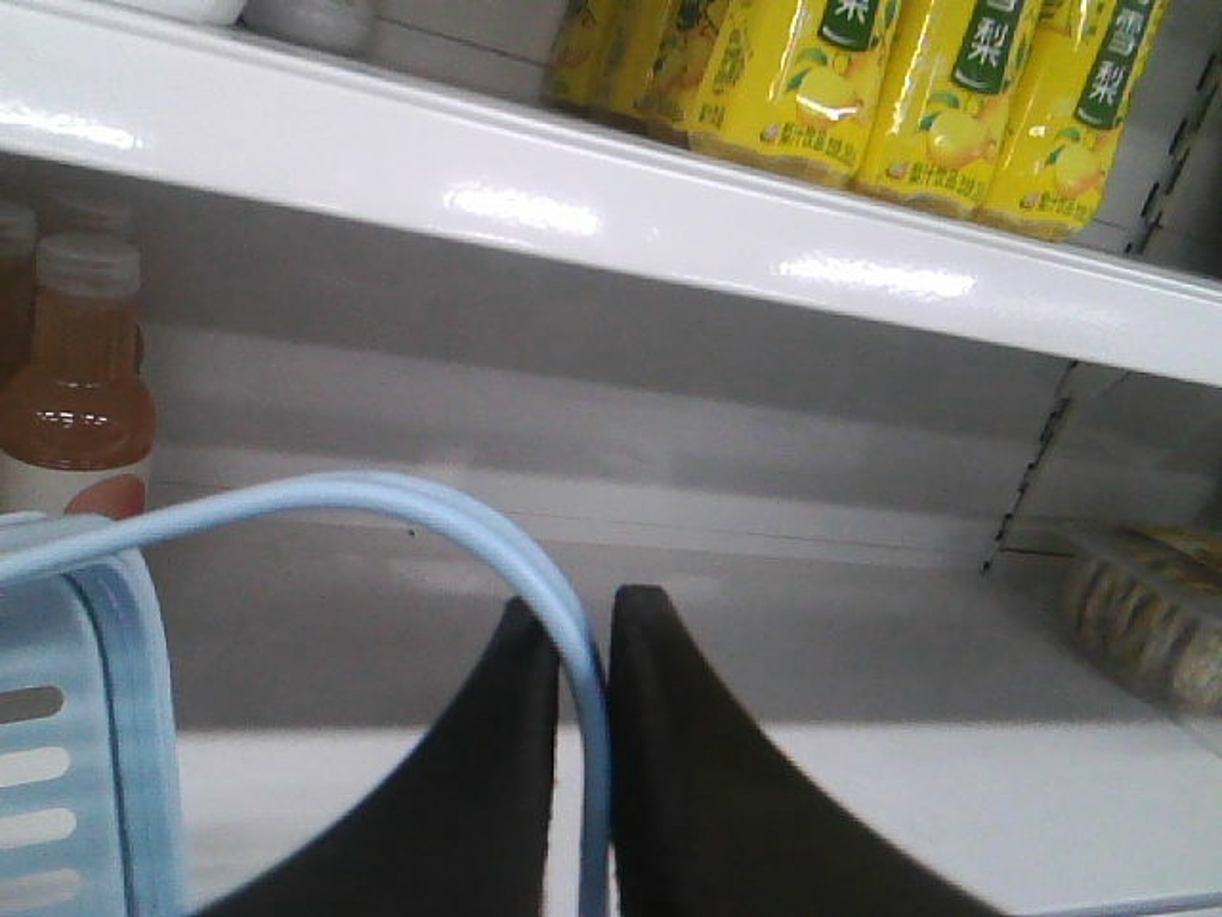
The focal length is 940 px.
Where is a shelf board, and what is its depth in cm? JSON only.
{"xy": [117, 90], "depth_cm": 20.0}
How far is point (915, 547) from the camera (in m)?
0.820
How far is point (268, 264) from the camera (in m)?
0.578
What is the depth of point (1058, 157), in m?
0.399
